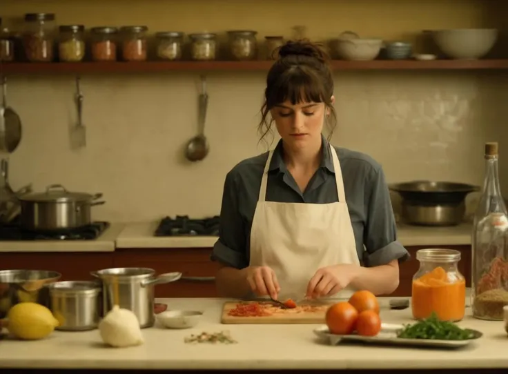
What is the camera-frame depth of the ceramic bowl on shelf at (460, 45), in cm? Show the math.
Edge pixels: (432, 36), (497, 36)
Actual span across the line of sight ≈ 33.2 cm
Span in pixels = 497 - 432 = 65 px
Focal length ≈ 880 px
Distance from the camera = focal length * actual span / span in pixels = 880 * 33.2 / 65 = 449.5 cm
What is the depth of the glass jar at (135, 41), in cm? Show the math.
Edge pixels: (133, 25), (133, 60)
Actual span across the line of sight ≈ 17.7 cm
Span in pixels = 60 - 25 = 35 px
Distance from the camera = focal length * actual span / span in pixels = 880 * 17.7 / 35 = 445.0 cm
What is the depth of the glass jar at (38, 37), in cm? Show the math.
Edge pixels: (38, 12), (38, 61)
Actual span across the line of sight ≈ 24.8 cm
Span in pixels = 61 - 12 = 49 px
Distance from the camera = focal length * actual span / span in pixels = 880 * 24.8 / 49 = 445.4 cm
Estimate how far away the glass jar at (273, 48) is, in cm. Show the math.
Edge pixels: (273, 35), (273, 59)
Actual span across the line of sight ≈ 12.2 cm
Span in pixels = 59 - 35 = 24 px
Distance from the camera = focal length * actual span / span in pixels = 880 * 12.2 / 24 = 447.3 cm
